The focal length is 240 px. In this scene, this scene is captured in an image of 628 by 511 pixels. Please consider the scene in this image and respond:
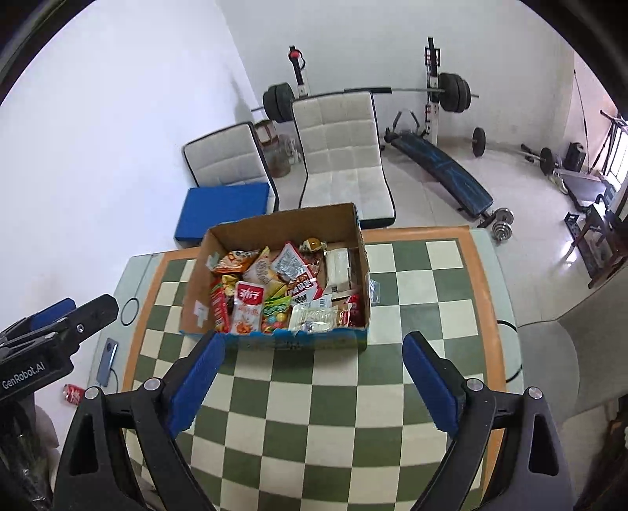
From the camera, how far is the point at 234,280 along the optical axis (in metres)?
0.52

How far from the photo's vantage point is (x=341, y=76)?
5.067 feet

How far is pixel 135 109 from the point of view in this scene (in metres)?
0.68

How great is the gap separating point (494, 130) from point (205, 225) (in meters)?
2.67

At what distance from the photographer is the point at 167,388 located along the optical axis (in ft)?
0.23

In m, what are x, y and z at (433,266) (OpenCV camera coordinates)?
(0.268, -0.001, 0.497)

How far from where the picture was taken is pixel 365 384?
1.302 feet

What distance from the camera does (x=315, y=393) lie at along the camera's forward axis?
404 millimetres

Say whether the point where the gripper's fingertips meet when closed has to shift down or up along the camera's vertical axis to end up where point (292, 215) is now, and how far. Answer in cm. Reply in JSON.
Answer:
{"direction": "up", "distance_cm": 14.8}

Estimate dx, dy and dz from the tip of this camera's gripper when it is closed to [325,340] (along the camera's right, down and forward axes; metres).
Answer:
(0.020, 0.084, 0.258)

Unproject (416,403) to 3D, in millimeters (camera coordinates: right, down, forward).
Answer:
(182, 240, 351)

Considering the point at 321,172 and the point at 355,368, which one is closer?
the point at 355,368

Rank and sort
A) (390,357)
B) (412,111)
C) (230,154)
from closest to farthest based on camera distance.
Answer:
(390,357)
(230,154)
(412,111)

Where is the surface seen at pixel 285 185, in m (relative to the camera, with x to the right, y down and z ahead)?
(-0.248, -0.718, 2.055)

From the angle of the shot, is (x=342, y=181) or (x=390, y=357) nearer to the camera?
(x=390, y=357)

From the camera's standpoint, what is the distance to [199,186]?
1229 millimetres

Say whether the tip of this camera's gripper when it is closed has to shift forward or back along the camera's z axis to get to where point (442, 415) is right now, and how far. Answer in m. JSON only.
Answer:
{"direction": "back", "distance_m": 0.061}

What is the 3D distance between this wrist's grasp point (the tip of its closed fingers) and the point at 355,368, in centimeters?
33.5

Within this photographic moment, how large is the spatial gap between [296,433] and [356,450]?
0.375ft

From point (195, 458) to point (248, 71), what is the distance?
2.53 meters

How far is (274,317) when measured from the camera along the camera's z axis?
0.48 meters

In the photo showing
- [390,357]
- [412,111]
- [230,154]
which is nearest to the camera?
[390,357]

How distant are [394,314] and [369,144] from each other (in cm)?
97.6

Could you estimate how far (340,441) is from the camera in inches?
13.46

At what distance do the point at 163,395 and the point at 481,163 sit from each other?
2.50 metres

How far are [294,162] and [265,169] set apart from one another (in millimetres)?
1163

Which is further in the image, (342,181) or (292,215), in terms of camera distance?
(342,181)
